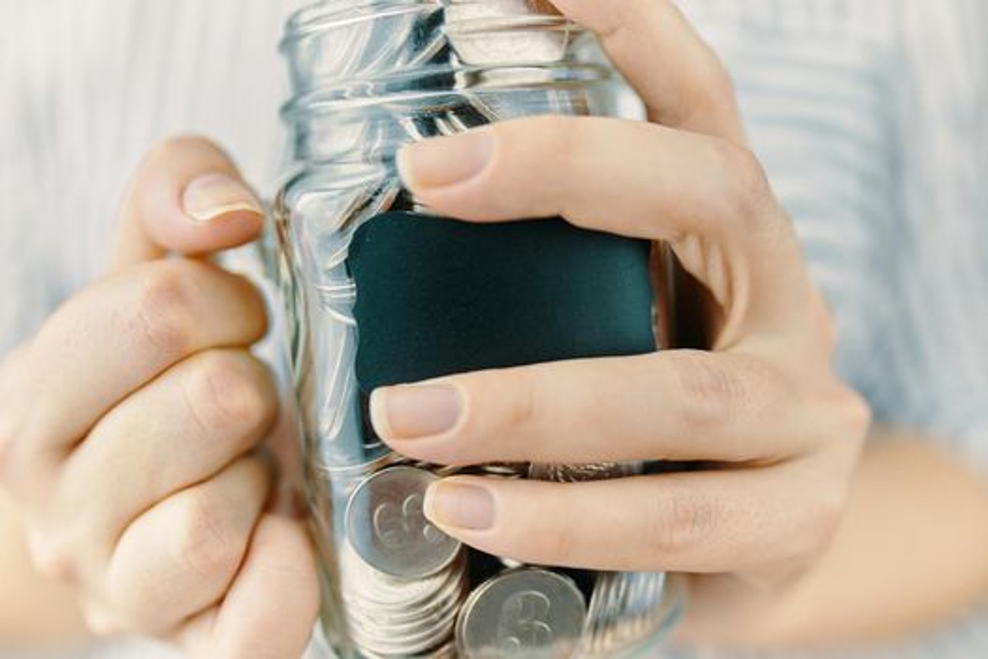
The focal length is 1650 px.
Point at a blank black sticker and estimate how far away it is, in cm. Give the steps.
Pixel: (492, 296)
Edges: (356, 304), (650, 292)
Size in pixels = √((650 − 356)² + (304 − 292)²) = 294 px
True size ≈ 5.3 cm
Depth = focal length × true size ÷ size in pixels = 1650 × 5.3 ÷ 294 = 29.7 cm
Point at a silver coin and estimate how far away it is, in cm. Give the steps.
Pixel: (398, 524)
Edges: (369, 477), (428, 575)
Size in pixels = √((428 − 369)² + (575 − 477)²) = 114 px
True size ≈ 2.1 cm
Depth = focal length × true size ÷ size in pixels = 1650 × 2.1 ÷ 114 = 30.4 cm
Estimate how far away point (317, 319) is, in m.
0.316
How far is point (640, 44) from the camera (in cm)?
32.3
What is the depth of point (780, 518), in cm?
34.2
